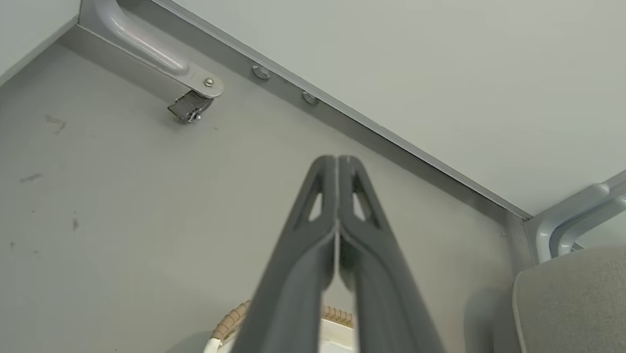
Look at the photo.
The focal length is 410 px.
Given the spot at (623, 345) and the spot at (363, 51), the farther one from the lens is the spot at (363, 51).
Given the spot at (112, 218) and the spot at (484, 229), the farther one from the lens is the spot at (484, 229).
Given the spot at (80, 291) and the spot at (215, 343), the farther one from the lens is the spot at (80, 291).
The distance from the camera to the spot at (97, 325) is 17.3 inches.
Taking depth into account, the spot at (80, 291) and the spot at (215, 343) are 8.0 inches apart.
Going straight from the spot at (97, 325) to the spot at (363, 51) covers 20.3 inches.
